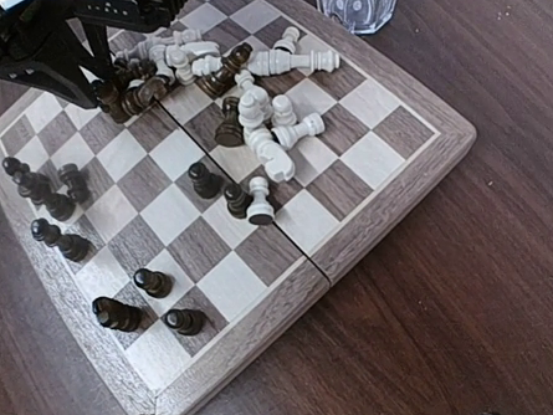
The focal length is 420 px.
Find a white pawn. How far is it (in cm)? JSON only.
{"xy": [260, 210], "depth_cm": 23.4}
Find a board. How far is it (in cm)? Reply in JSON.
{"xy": [393, 141], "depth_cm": 26.6}
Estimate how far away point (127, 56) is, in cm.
28.6
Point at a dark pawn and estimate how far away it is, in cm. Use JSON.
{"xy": [154, 283], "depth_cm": 22.0}
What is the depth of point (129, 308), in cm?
22.4
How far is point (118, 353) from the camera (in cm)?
22.5
